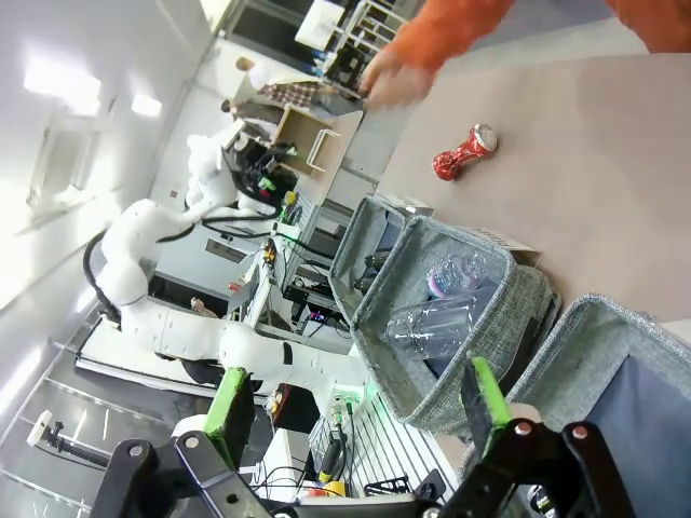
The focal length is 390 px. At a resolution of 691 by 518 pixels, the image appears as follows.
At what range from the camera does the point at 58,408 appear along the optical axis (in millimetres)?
2932

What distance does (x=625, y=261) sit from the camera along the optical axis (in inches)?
13.09

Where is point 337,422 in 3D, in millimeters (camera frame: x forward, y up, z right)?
(975, -405, -25)

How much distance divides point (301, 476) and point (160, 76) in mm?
4207

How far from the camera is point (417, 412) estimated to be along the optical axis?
39.0 cm

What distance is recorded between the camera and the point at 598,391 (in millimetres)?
306

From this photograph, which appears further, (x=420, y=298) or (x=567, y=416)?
(x=420, y=298)

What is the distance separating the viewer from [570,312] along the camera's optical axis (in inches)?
11.34

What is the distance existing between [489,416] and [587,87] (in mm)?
537

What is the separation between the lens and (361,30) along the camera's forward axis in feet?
14.29

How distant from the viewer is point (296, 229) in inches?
90.09

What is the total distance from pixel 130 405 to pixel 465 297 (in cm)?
421.8

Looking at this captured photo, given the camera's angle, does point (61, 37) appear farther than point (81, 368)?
No

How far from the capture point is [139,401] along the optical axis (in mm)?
3716

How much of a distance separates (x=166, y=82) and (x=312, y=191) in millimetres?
3020

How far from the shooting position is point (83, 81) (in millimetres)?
2228

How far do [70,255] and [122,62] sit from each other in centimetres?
182.4

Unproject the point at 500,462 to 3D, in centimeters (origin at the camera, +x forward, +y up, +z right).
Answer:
(8.2, -4.7, 3.7)

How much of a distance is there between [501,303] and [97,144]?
3646mm

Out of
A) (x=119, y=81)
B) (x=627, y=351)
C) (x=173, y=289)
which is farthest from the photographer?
(x=173, y=289)

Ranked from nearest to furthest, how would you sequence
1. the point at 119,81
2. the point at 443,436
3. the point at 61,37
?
the point at 443,436 < the point at 61,37 < the point at 119,81

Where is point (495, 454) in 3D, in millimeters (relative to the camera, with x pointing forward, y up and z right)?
(85, -46, 37)

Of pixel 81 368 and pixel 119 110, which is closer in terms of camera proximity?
pixel 119 110
